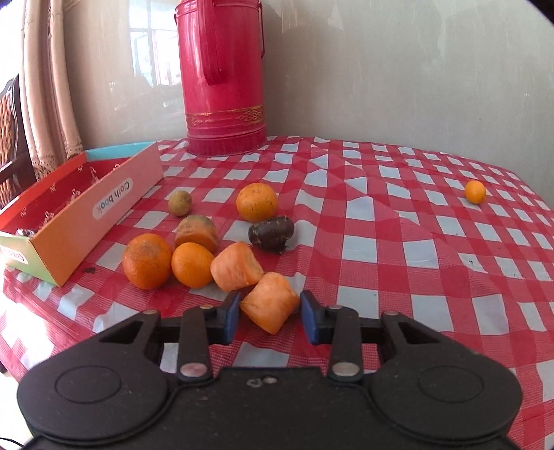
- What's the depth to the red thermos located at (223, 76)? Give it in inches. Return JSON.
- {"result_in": 13.1}
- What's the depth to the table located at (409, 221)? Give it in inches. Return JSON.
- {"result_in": 8.9}
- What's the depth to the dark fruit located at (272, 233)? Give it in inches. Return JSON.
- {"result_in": 7.7}
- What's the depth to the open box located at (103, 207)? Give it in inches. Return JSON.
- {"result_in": 9.1}
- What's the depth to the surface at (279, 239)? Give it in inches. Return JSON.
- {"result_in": 7.7}
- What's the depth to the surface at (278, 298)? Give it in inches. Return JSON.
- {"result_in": 5.6}
